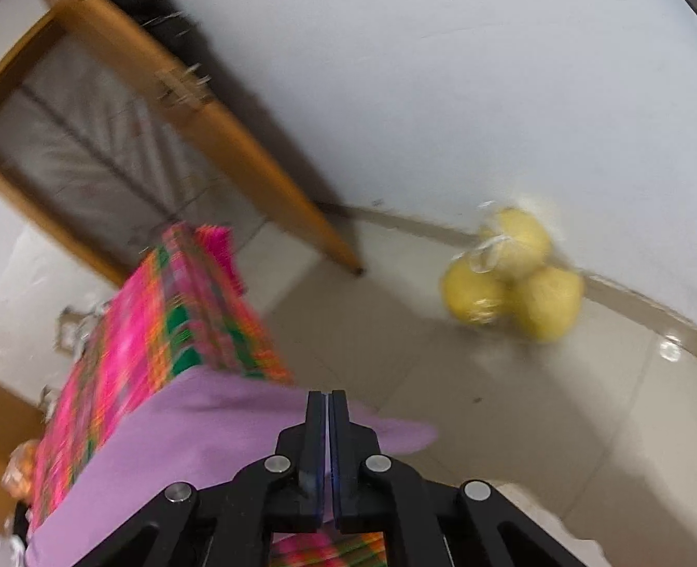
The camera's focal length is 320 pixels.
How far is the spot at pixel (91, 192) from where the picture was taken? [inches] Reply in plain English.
The depth of the spot at pixel (91, 192) is 51.3 inches.

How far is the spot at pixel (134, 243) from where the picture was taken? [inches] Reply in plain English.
The depth of the spot at pixel (134, 243) is 60.9 inches.

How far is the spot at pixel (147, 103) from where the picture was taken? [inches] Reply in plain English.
The depth of the spot at pixel (147, 103) is 49.7 inches.

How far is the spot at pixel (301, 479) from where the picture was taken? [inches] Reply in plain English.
The depth of the spot at pixel (301, 479) is 2.7 inches.

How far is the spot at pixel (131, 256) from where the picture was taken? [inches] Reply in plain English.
The depth of the spot at pixel (131, 256) is 61.0 inches.

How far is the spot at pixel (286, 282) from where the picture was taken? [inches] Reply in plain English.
The depth of the spot at pixel (286, 282) is 57.9 inches.

